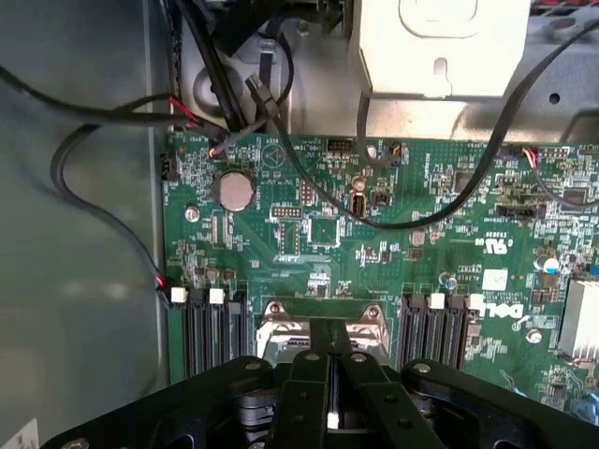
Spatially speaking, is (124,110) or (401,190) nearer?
(124,110)

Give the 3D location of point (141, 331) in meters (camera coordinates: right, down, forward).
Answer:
(-0.082, 0.054, 0.191)

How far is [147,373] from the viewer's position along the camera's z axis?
20.0 cm

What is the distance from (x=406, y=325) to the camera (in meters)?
0.21

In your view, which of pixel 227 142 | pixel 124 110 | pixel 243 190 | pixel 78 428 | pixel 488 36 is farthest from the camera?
pixel 243 190

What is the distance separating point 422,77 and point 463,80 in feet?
0.04

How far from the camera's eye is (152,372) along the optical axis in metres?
0.20

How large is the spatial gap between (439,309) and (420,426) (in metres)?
0.14

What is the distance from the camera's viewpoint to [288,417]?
3.02 inches

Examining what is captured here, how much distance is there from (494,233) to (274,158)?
12.7 centimetres

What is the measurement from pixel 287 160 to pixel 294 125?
0.078 ft

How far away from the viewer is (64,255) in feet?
0.42

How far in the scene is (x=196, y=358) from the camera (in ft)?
0.72

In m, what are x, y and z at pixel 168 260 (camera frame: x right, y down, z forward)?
(-0.075, 0.018, 0.211)

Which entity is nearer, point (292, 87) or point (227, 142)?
point (227, 142)

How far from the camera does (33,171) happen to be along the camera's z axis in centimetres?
11.2

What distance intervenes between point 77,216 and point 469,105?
0.652 feet

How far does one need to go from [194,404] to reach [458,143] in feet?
0.58

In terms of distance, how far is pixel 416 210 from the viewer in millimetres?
201

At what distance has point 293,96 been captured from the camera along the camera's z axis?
205 millimetres

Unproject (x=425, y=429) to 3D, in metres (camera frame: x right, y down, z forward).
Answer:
(0.025, 0.040, 0.072)

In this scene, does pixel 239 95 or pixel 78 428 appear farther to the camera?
pixel 239 95

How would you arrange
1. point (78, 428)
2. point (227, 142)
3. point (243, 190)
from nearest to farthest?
point (78, 428) < point (227, 142) < point (243, 190)
